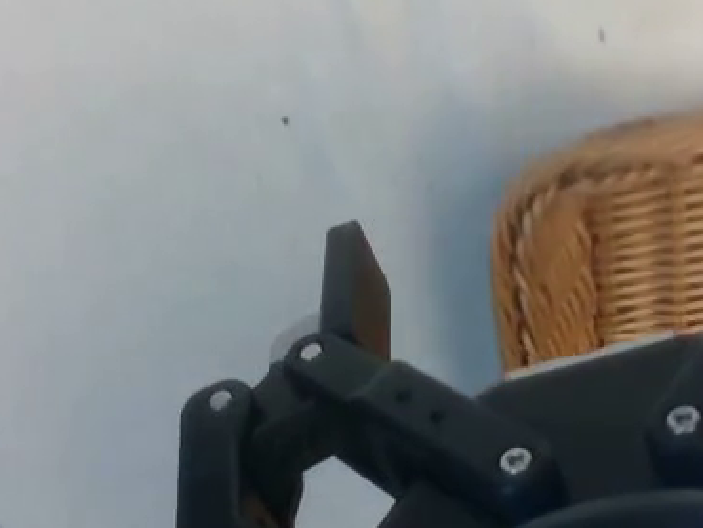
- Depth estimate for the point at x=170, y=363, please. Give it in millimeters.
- 480 millimeters
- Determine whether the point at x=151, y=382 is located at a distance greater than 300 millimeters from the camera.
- Yep
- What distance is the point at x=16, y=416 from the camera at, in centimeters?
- 50.8 centimeters
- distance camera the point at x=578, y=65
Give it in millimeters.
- 388 millimeters
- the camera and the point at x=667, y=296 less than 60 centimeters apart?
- Yep
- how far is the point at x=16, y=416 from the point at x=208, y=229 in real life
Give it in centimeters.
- 13.6 centimeters
